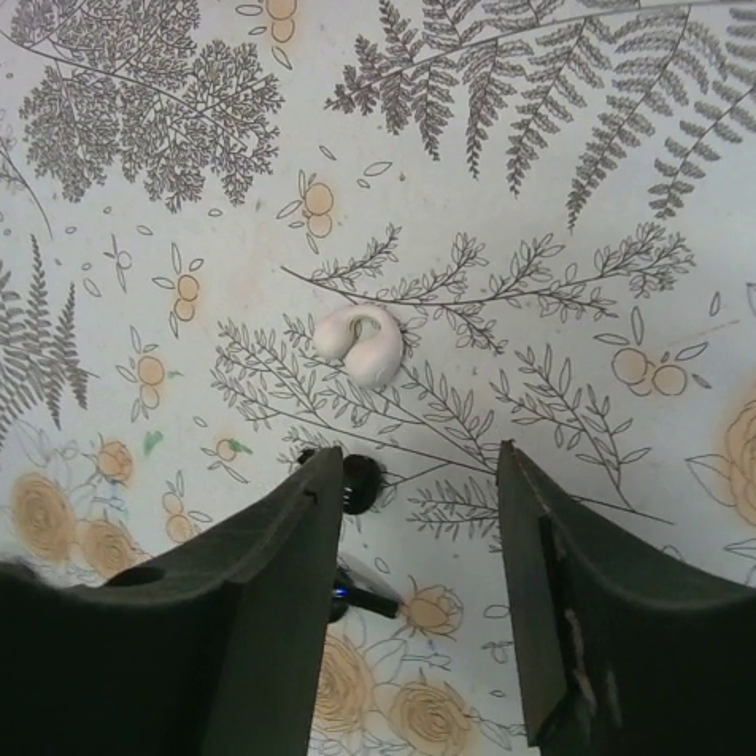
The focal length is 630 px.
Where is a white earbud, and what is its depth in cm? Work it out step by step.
Position in the image: (374, 354)
Edges: (330, 315), (398, 368)
Apparent size = √((398 - 330)² + (368 - 315)²) = 86 px
Physical size ≈ 2.7 cm
Distance = focal length · physical size / apparent size = 630 · 2.7 / 86 = 19.8 cm
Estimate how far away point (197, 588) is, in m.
0.066
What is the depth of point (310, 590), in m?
0.104
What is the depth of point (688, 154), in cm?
15.1
